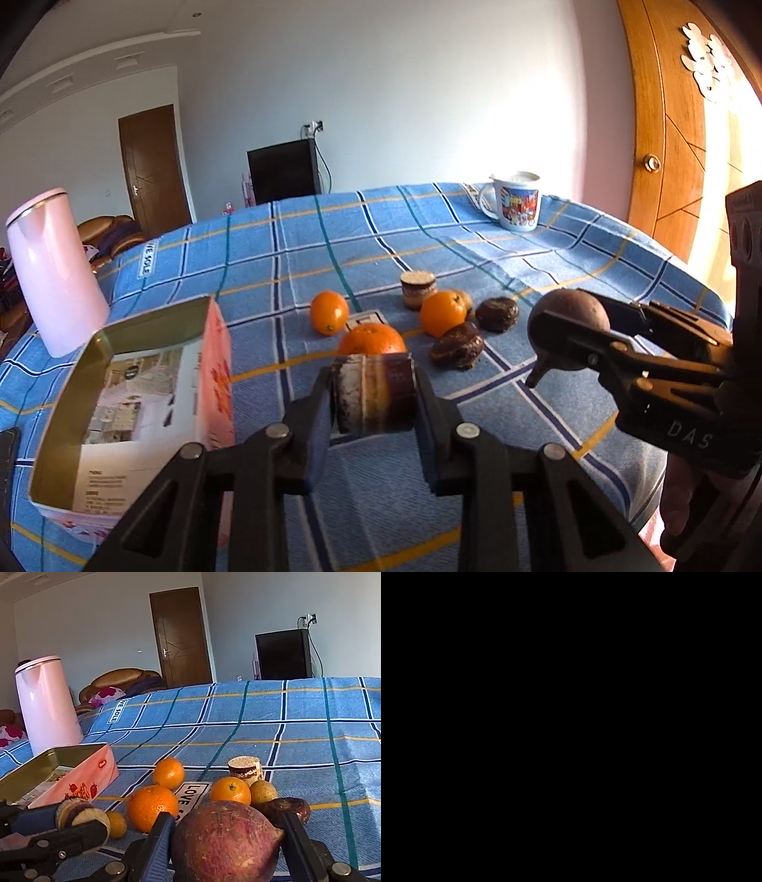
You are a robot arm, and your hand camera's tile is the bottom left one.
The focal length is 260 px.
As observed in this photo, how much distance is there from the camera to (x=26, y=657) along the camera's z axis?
12.778 feet

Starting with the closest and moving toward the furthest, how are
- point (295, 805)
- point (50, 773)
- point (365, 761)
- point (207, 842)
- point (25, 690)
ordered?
point (207, 842) → point (295, 805) → point (365, 761) → point (50, 773) → point (25, 690)

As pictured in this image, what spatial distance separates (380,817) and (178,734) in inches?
14.22

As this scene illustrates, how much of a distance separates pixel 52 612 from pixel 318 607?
425.5cm

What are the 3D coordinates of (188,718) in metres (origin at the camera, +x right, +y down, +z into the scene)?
(-0.003, -0.016, 0.504)

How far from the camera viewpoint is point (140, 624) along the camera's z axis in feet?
13.707

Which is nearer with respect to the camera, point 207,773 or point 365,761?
point 365,761

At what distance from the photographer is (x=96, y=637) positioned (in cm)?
407.0

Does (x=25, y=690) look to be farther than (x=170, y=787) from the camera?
Yes

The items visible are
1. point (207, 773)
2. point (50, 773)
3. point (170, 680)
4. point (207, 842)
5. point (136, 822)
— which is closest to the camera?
point (207, 842)

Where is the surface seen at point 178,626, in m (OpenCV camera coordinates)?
(-0.259, -1.773, 4.334)

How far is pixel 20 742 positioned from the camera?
0.585 meters

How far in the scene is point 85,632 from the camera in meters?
4.013

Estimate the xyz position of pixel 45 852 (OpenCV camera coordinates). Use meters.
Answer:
(-0.079, 0.062, 0.109)

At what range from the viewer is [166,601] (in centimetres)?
418.6

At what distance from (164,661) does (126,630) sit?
88.1 centimetres

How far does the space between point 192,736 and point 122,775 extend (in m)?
0.144

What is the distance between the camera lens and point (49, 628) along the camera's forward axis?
151.99 inches

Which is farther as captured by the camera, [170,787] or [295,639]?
[295,639]

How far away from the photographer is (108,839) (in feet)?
0.695

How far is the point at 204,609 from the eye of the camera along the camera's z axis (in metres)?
4.313

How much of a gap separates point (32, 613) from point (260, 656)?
13.478ft

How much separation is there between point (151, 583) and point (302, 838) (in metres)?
4.777
